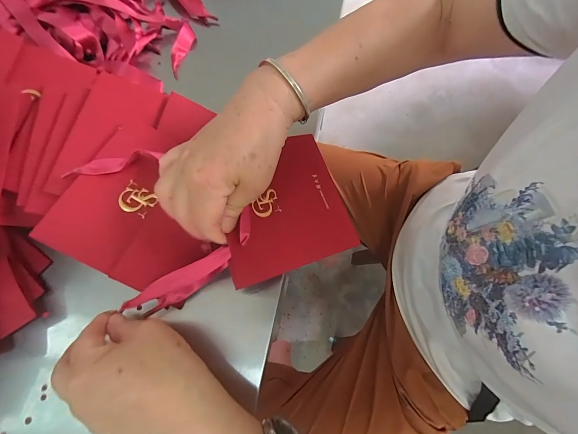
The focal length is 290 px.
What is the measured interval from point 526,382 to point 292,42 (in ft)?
2.051

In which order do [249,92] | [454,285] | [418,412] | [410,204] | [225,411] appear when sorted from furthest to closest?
[410,204], [418,412], [454,285], [249,92], [225,411]

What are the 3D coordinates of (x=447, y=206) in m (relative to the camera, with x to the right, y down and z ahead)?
(0.202, -0.013, 0.364)

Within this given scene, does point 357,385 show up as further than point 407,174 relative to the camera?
No

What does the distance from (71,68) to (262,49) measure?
1.139 ft

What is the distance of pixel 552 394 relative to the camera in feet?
0.600

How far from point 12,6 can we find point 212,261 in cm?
40.4

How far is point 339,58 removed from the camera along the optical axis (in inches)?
9.23

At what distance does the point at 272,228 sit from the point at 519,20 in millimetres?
257

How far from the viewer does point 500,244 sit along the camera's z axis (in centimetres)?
24.7

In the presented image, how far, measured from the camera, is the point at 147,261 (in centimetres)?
26.8

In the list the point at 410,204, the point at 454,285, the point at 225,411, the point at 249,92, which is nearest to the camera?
the point at 225,411

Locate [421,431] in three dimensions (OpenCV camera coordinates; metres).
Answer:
(0.174, 0.281, 0.376)

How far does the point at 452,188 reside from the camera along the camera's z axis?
39.1cm

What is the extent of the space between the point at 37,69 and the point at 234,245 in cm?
31.8

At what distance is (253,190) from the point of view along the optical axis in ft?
0.742

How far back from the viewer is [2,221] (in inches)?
11.16

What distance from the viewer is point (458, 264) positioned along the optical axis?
0.288m

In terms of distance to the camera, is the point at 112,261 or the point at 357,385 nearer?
the point at 112,261

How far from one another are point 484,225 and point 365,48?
185 mm

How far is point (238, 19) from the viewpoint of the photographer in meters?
0.508

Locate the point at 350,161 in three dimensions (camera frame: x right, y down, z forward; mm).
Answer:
(107, -97, 498)
